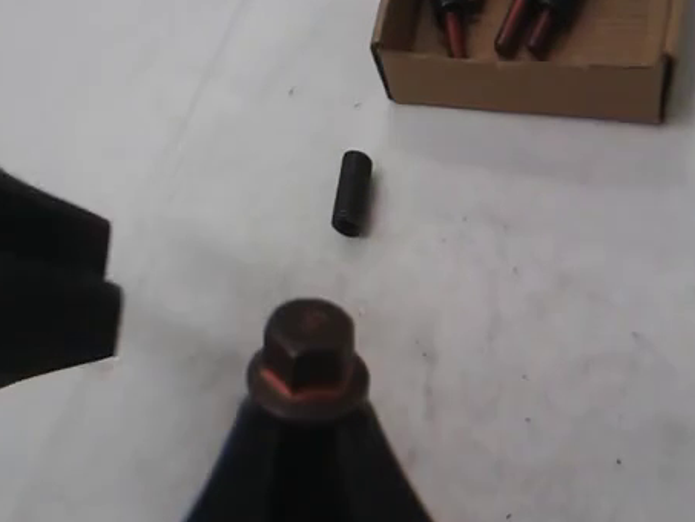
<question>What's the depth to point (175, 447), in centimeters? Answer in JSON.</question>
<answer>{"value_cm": 31.8}</answer>
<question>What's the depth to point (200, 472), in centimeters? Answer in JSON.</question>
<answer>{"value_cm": 31.0}</answer>
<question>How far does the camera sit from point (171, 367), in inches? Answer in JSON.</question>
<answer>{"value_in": 13.2}</answer>
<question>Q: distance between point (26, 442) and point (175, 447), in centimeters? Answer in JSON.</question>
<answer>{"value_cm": 7.2}</answer>
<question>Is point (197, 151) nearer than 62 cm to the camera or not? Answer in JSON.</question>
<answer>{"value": true}</answer>
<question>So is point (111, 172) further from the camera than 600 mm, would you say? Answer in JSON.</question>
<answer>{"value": false}</answer>
